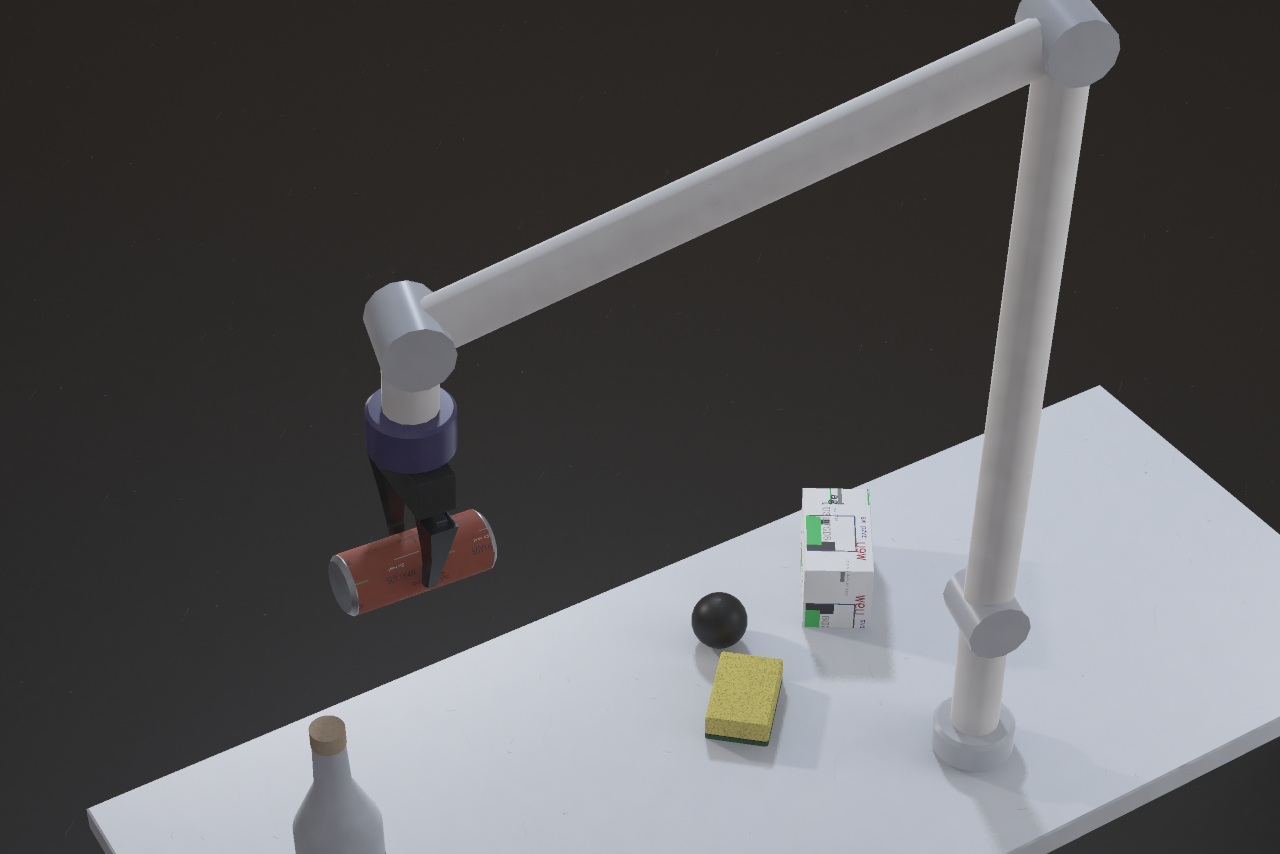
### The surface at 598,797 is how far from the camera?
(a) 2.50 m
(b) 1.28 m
a

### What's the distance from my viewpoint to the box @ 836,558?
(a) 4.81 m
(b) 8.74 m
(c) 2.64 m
c

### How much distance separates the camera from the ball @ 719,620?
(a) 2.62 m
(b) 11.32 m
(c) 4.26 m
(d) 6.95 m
a

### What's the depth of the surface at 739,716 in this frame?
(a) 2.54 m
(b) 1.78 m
a

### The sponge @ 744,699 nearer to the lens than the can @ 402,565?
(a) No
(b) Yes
a

